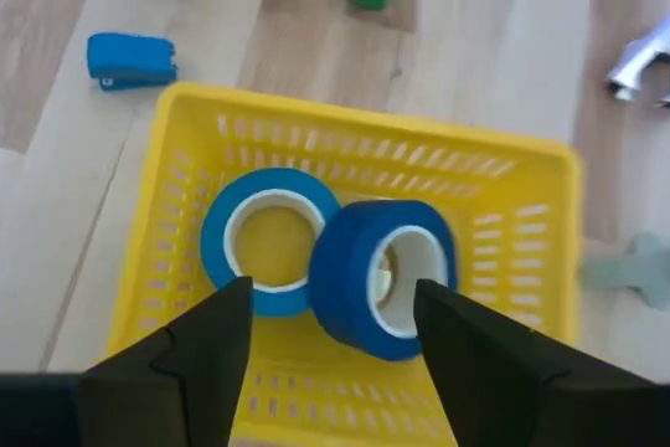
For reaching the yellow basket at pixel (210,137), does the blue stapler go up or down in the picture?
down

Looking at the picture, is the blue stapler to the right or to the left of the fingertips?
left

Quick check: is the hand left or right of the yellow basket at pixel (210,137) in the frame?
right

